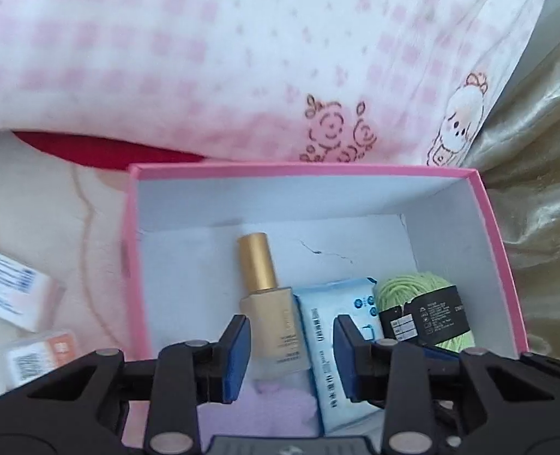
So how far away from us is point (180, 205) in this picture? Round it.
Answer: The range from the camera to point (180, 205) is 27 cm.
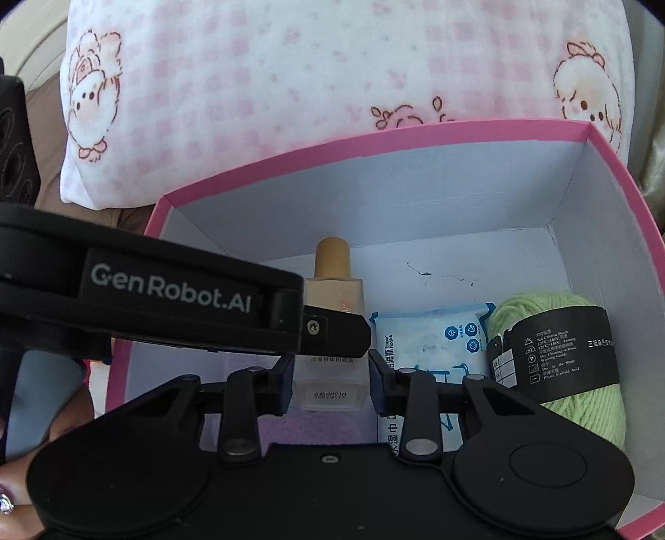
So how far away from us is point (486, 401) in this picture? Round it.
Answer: The range from the camera to point (486, 401) is 7 cm.
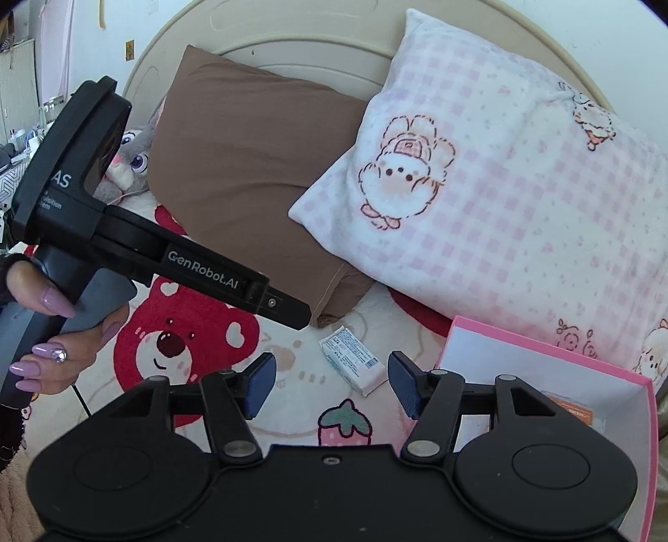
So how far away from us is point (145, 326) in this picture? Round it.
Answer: The range from the camera to point (145, 326) is 41 cm.
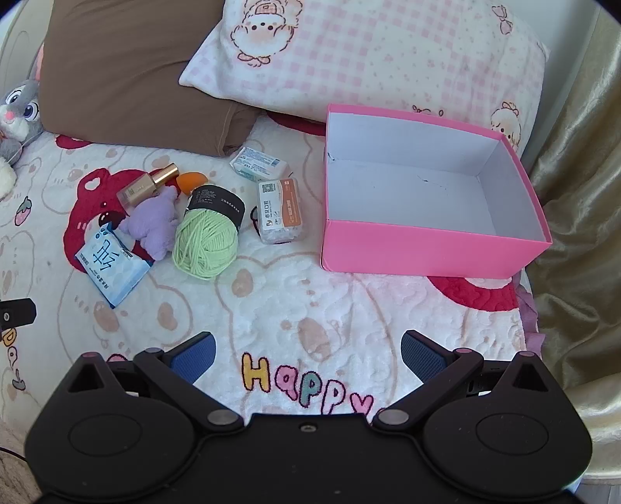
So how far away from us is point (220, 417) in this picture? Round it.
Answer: The range from the camera to point (220, 417) is 6 cm.
